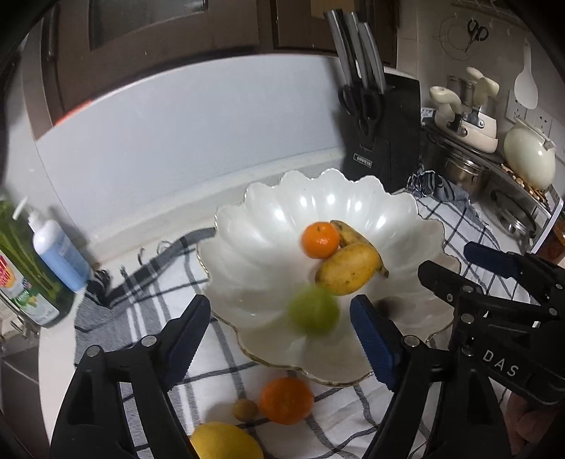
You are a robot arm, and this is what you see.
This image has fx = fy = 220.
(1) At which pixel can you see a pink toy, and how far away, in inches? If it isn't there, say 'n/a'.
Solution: n/a
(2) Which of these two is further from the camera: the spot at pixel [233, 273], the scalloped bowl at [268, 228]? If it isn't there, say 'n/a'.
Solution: the scalloped bowl at [268, 228]
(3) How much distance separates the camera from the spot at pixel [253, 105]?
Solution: around 11.1 in
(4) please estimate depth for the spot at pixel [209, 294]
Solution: around 7.1 in
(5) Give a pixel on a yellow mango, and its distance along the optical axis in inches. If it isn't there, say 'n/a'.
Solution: [346, 268], 8.4 in
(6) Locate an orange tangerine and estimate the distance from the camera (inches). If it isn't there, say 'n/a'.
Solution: [321, 240], 10.0 in
